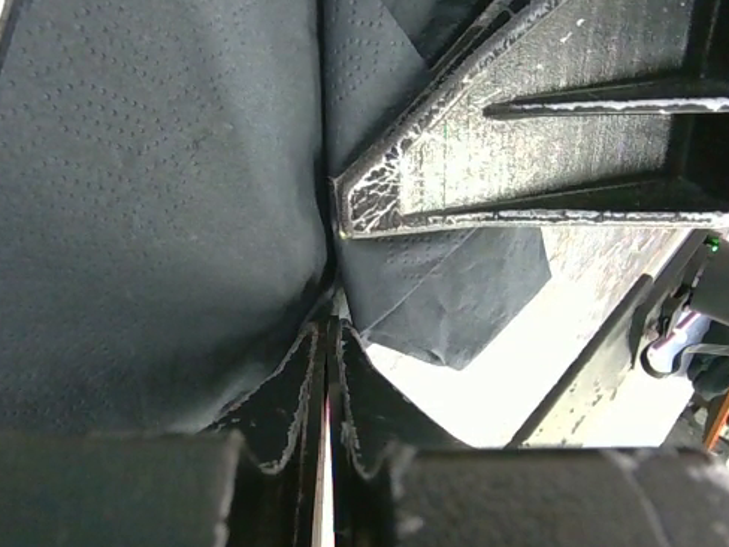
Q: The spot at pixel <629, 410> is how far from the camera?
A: about 55.5 centimetres
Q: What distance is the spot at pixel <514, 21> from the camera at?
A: about 10.4 centimetres
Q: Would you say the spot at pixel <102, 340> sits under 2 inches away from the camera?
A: nope
